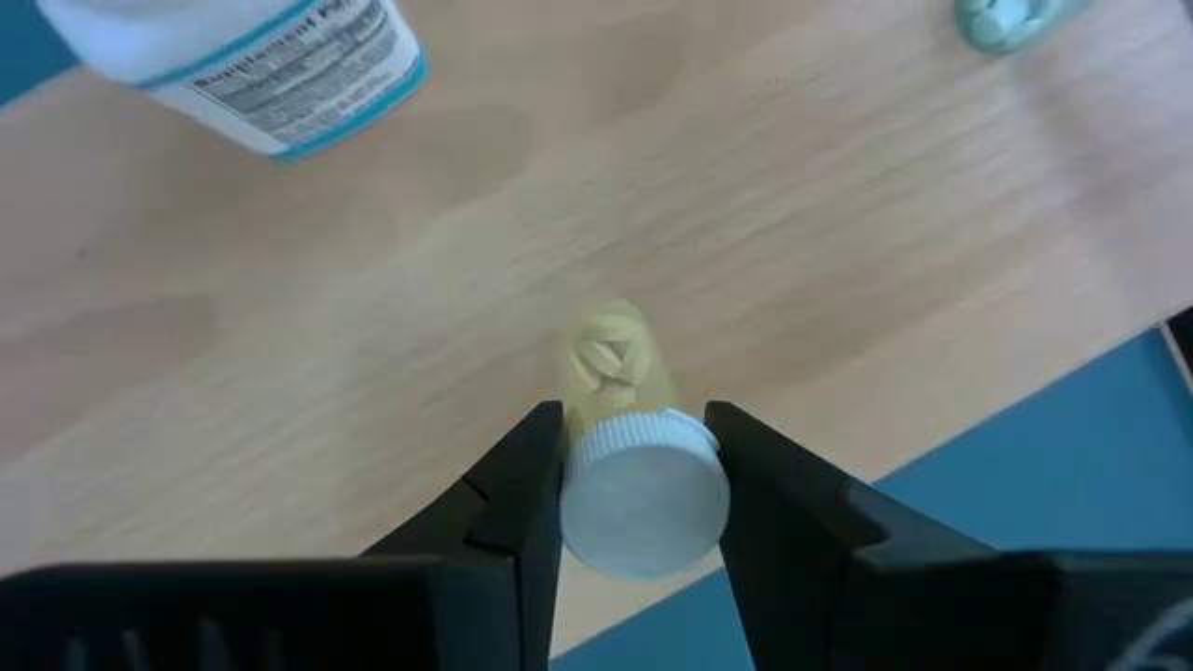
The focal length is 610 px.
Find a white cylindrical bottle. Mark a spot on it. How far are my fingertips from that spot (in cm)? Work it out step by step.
Where the fingertips would meet: pixel (653, 435), depth ~ 10.9 cm
White cylindrical bottle: pixel (284, 71), depth ~ 11.6 cm
Ahead = object depth - fingertip depth = 11.6 - 10.9 = 0.7 cm
Right of the fingertips ~ -7.0 cm
Down from the fingertips ~ -6.9 cm
Distance = sqrt(ahead**2 + right**2 + down**2) = sqrt(0.7**2 + (-7.0)**2 + (-6.9)**2) = 9.9 cm
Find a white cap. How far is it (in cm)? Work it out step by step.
Pixel: (644, 506)
Opposite edges: (644, 414), (644, 578)
Span in pixels = 578 - 414 = 164 px
Actual span ~ 2.5 cm
Distance from the camera = focal length * actual span / span in pixels = 610 * 2.5 / 164 = 9.3 cm
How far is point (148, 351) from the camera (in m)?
0.158
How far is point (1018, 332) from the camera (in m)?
0.165
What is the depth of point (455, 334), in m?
0.160
